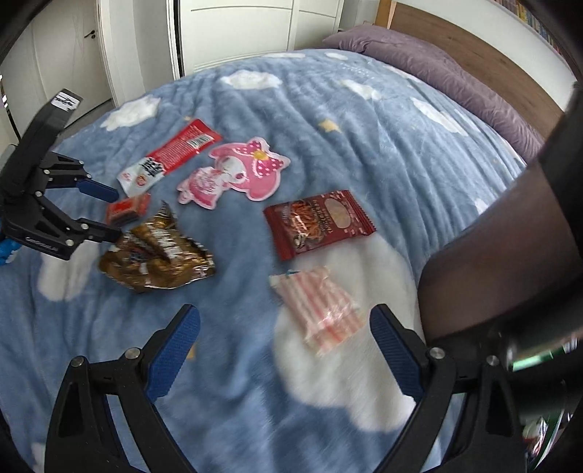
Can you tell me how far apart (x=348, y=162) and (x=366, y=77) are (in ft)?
1.564

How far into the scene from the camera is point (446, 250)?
0.171 m

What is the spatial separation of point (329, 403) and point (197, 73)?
711 millimetres

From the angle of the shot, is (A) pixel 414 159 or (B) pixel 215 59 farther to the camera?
(B) pixel 215 59

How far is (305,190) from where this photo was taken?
0.707ft

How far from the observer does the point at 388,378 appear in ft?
0.420

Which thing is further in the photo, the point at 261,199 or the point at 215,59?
the point at 215,59

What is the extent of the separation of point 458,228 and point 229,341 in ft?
0.909

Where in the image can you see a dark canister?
(510,255)

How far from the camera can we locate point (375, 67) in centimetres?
59.9

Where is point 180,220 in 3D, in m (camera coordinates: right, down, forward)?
(-0.098, -0.022, 0.196)

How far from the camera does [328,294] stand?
16.6 cm

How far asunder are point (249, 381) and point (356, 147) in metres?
0.280

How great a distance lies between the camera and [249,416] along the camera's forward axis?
0.391 ft

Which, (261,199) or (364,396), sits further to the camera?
(261,199)

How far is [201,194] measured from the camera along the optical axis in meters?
0.207

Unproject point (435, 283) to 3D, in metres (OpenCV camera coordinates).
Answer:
(0.131, 0.035, 0.161)

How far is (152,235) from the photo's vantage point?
0.505ft
